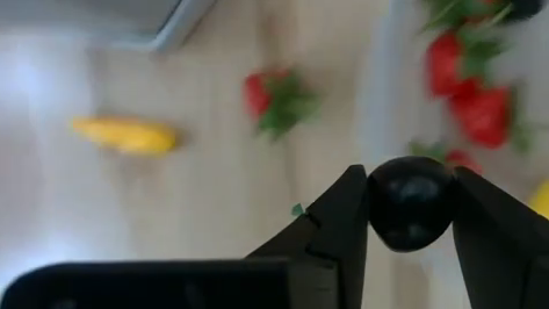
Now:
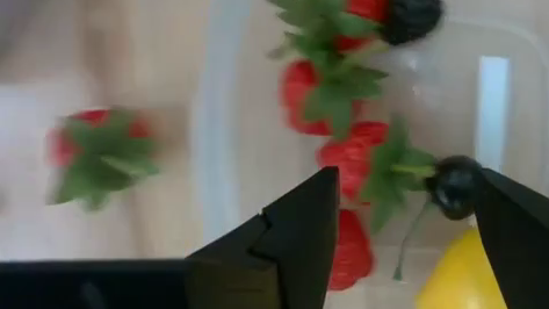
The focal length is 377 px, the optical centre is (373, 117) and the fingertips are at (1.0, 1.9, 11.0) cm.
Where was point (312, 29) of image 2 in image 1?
[453, 9]
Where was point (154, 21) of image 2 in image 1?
[315, 3]
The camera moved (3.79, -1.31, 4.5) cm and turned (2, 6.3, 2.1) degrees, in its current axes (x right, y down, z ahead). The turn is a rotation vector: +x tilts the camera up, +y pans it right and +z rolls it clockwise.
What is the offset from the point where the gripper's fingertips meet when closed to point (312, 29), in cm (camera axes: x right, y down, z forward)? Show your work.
In image 1: (453, 9)
Lens distortion: small
Without the rotation = (453, 9) rotated by (-2, -6.3, -2.1) degrees = (406, 23)
Shift in x = 406 - 312 = 94 px
Pixels from centre = 406 - 373 = 33 px
Depth = (focal length · move right - pixels from centre · move ahead) / shift = (377 · 3.79 - 33 · 4.5) / 94 = (1428.83 - 148.5) / 94 = 1280.33 / 94 = 13.6 cm
Right of the camera = (x - centre x) · depth / focal length = (312 - 373) · 13.6 / 377 = -2.2 cm
Down from the camera = (y - centre y) · depth / focal length = (29 - 117) · 13.6 / 377 = -3.2 cm
From the fingertips = (right, down, depth) - fingertips = (-2.2, -3.2, 13.6) - (1.0, 1.9, 11.0) = (-3.2, -5.1, 2.6) cm
Between the fingers? no
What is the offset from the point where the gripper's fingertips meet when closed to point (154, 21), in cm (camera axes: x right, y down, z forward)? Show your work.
In image 1: (315, 3)
Lens distortion: small
Without the rotation = (315, 3) rotated by (-2, -6.3, -2.1) degrees = (268, 18)
Shift in x = 268 - 154 = 114 px
Pixels from centre = 268 - 373 = -105 px
Depth = (focal length · move right - pixels from centre · move ahead) / shift = (377 · 3.79 - (-105) · 4.5) / 114 = (1428.83 - (-472.5)) / 114 = 1901.33 / 114 = 16.7 cm
Right of the camera = (x - centre x) · depth / focal length = (154 - 373) · 16.7 / 377 = -9.7 cm
Down from the camera = (y - centre y) · depth / focal length = (21 - 117) · 16.7 / 377 = -4.3 cm
From the fingertips = (right, down, depth) - fingertips = (-9.7, -4.3, 16.7) - (1.0, 1.9, 11.0) = (-10.7, -6.2, 5.7) cm
Between the fingers? no
